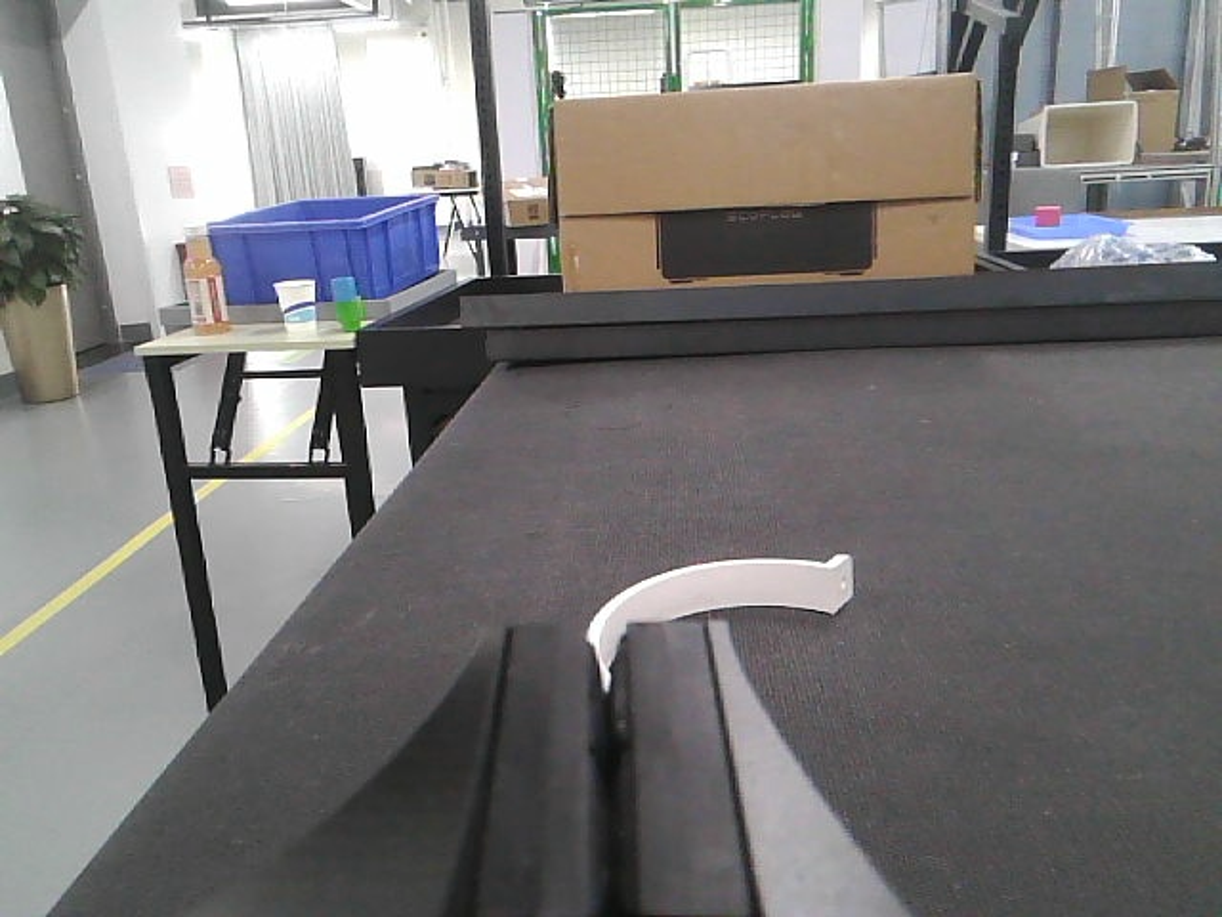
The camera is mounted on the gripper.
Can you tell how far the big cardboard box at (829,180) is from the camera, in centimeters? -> Estimated at 106.0 cm.
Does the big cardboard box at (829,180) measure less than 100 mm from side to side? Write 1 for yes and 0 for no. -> 0
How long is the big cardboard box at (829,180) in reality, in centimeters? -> 47.2 cm or so.
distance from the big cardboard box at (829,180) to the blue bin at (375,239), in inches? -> Straight line: 38.2 in.
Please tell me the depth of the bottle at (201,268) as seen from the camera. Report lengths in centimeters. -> The camera is 168.2 cm from the bottle at (201,268).
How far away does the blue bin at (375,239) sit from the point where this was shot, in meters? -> That's 1.765 m.
